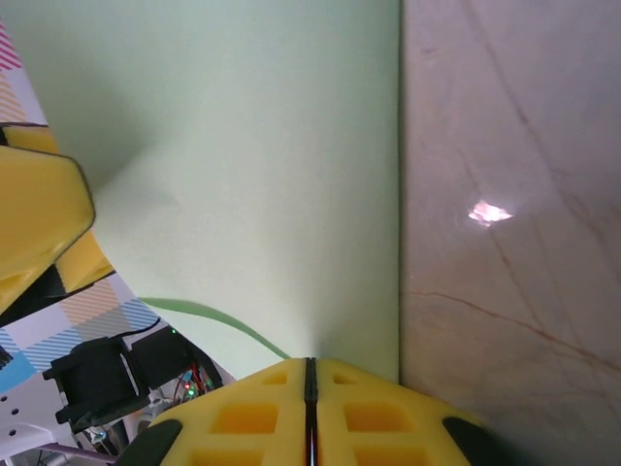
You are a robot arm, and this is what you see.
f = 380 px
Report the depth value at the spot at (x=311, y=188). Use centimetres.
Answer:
7.0 centimetres
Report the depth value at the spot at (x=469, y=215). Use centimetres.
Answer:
4.7 centimetres
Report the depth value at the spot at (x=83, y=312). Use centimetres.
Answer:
70.5 centimetres
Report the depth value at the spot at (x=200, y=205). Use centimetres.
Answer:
10.1 centimetres
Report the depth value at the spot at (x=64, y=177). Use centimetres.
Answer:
8.2 centimetres
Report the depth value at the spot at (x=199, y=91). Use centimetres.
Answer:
8.1 centimetres
